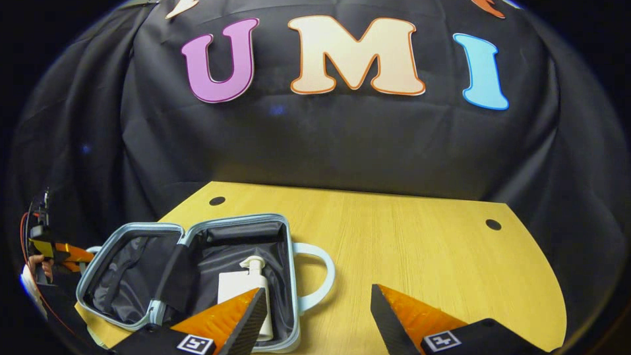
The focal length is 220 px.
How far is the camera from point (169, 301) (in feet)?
0.705

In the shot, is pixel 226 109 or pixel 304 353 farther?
pixel 226 109

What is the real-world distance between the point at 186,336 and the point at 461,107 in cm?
72.1

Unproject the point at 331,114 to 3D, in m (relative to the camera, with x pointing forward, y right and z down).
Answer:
(0.577, 0.044, -0.203)

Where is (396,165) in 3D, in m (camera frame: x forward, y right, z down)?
(0.604, 0.243, -0.045)

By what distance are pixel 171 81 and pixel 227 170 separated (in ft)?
1.552

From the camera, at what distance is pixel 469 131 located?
0.500 m

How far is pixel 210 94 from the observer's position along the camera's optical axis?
583 mm

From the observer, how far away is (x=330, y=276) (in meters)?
0.305

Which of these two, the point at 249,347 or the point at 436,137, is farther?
the point at 436,137

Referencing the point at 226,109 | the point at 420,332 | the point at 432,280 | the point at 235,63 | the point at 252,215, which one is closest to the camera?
the point at 420,332

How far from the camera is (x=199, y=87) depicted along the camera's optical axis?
0.577 metres

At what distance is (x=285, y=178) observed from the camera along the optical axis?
70.1 centimetres

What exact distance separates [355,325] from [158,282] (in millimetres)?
339

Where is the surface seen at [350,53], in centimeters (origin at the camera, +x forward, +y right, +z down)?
(49.0, 9.3, -39.9)

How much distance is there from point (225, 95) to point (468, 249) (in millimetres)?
838

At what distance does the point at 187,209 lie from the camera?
2.083 ft

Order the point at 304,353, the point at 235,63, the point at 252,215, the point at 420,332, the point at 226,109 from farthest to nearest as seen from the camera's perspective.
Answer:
the point at 226,109, the point at 235,63, the point at 252,215, the point at 304,353, the point at 420,332

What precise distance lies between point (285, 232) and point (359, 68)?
51.8 cm

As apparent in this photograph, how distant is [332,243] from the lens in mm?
458

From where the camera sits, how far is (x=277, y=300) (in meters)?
0.295

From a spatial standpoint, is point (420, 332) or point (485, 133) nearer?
point (420, 332)

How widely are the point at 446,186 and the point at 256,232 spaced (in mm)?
589
